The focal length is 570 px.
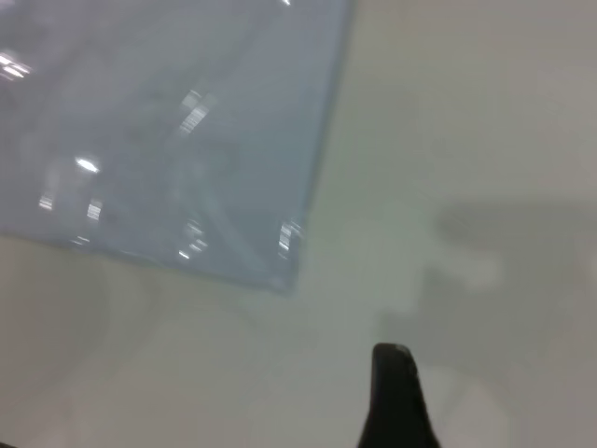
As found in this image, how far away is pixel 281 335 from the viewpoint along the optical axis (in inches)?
15.03

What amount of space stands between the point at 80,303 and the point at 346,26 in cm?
26.8

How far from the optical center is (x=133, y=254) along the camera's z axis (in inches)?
15.82

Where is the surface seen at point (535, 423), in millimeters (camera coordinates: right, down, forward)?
(149, 119, 351)

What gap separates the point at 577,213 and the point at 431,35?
0.475ft

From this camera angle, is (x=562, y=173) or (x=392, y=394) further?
(x=562, y=173)

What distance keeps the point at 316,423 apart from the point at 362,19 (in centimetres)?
26.9

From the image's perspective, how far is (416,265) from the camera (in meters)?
0.367

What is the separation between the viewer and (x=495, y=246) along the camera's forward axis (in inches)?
14.10

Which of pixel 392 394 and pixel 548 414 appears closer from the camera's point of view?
pixel 392 394

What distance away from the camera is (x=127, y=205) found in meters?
0.404

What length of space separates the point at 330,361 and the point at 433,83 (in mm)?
193

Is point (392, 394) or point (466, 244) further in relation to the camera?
point (466, 244)

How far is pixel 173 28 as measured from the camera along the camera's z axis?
40.3cm

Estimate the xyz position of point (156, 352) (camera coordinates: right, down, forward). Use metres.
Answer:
(-0.096, 0.086, 0.398)

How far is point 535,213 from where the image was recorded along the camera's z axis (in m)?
0.354

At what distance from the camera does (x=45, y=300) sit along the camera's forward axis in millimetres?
418

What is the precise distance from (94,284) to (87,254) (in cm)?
2.2

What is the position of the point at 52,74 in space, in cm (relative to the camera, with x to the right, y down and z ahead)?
(-17.5, -11.3, 41.8)

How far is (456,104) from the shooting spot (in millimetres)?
365

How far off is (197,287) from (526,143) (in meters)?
0.235
